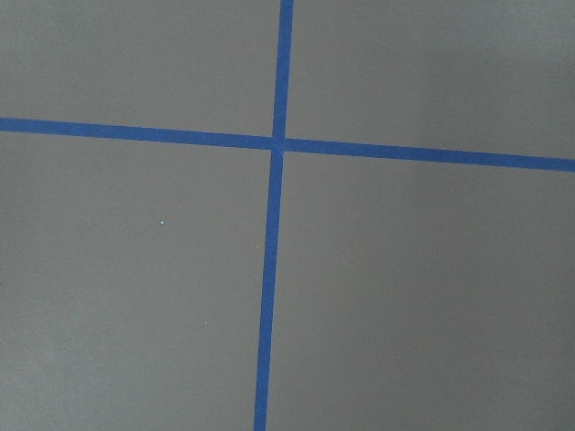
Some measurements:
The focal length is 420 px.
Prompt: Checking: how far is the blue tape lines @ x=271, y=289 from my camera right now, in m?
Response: 0.35

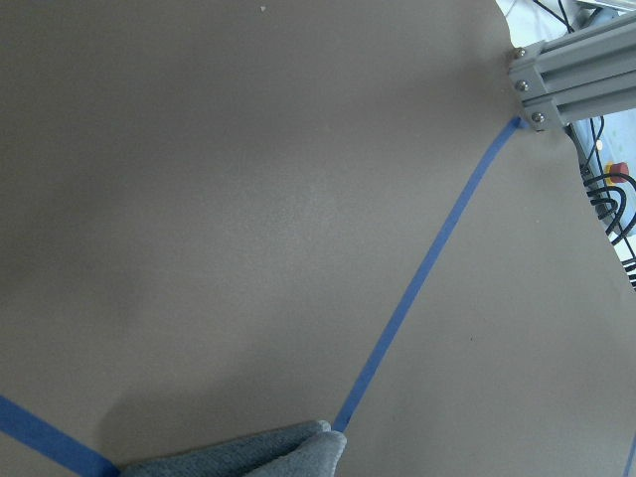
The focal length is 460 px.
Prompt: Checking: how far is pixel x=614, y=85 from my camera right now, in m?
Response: 0.33

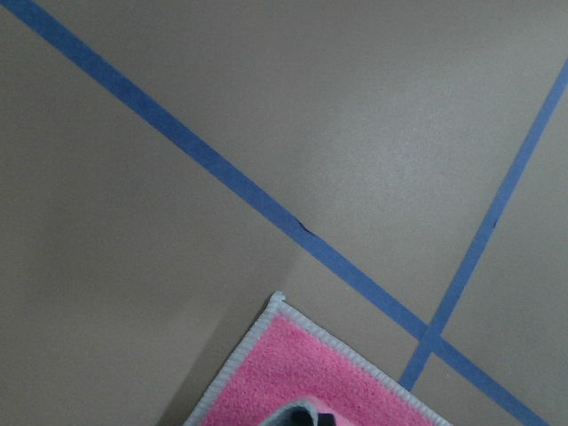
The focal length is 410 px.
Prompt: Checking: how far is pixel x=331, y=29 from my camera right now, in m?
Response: 0.23

